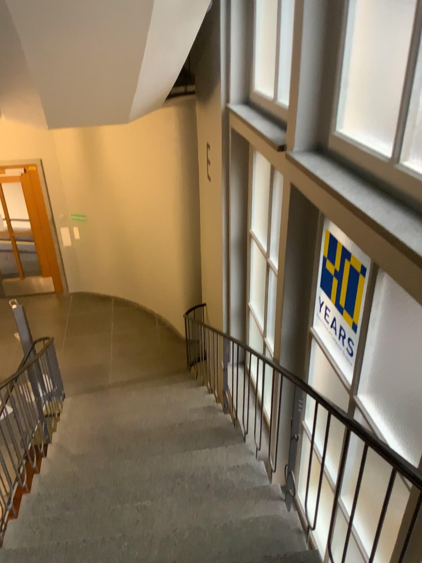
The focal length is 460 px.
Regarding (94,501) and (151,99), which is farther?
(151,99)

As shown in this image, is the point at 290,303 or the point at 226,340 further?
the point at 226,340

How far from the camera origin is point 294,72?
2447 millimetres

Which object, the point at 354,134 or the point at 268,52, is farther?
the point at 268,52

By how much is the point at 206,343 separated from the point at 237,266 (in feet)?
2.89

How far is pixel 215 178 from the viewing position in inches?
181

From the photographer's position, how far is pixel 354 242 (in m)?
2.01

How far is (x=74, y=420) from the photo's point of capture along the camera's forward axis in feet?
14.5

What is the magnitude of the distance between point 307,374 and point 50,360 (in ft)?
9.38

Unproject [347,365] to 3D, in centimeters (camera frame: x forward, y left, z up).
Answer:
(253, -75, -49)

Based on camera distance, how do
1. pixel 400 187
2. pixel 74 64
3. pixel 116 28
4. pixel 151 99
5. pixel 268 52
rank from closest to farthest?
pixel 400 187
pixel 116 28
pixel 74 64
pixel 268 52
pixel 151 99

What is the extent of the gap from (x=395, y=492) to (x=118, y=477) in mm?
1957

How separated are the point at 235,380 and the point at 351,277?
2048mm

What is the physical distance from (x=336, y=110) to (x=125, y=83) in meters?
1.89

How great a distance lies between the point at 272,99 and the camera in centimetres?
339

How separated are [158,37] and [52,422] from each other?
3.37m

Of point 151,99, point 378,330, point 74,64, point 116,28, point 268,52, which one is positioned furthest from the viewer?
point 151,99

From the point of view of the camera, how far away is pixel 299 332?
319 centimetres

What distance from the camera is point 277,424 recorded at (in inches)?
140

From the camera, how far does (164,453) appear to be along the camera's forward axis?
349 cm

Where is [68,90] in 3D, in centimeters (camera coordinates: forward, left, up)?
(363, 111, 144)

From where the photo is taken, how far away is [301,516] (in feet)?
8.19

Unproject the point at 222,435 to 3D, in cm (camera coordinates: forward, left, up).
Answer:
(381, -10, -131)
